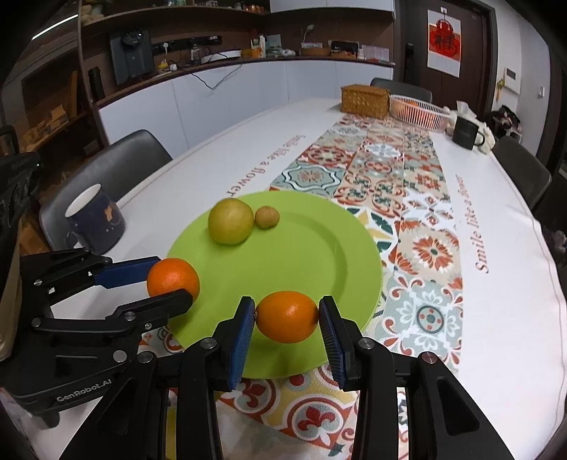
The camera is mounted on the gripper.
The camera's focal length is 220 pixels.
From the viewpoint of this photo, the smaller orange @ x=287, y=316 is 11.2 cm away.
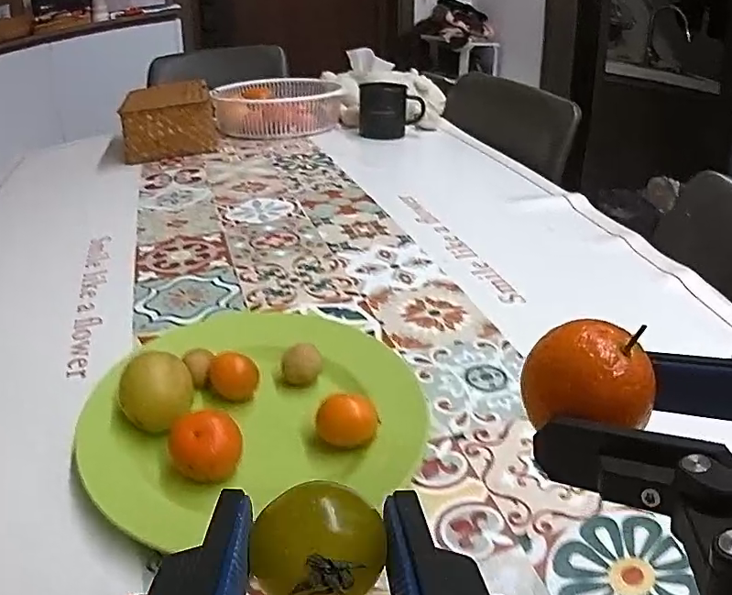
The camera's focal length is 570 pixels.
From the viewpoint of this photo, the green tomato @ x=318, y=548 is 10.2 cm away.
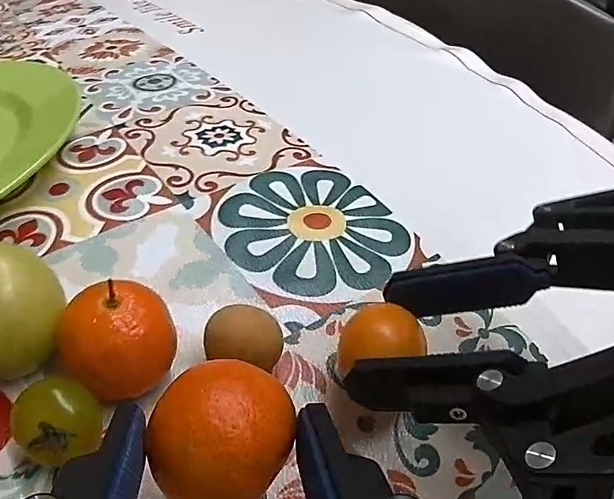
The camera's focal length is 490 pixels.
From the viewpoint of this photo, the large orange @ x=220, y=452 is 9.9 cm away.
